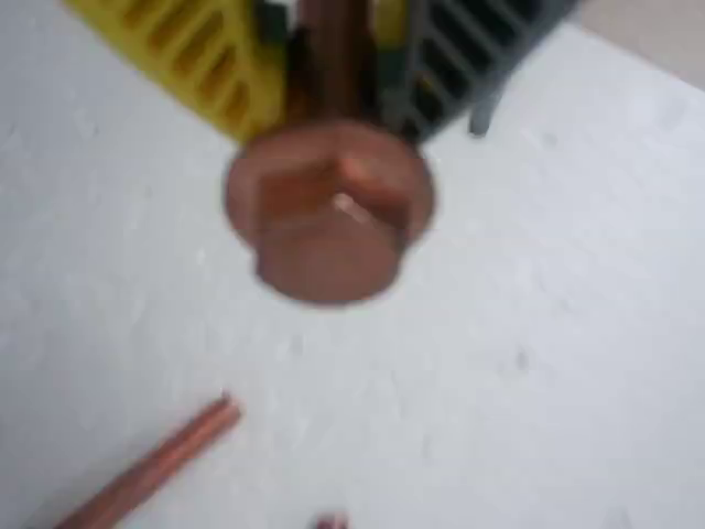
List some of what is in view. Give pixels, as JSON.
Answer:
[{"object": "bolt", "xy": [332, 209]}]

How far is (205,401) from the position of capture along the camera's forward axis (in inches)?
11.73
